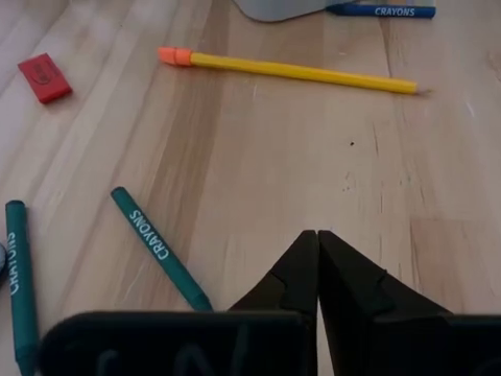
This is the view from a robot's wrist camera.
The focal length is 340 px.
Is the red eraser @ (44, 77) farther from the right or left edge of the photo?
Right.
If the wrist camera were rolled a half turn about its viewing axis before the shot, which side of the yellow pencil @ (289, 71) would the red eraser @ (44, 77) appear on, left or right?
Right.
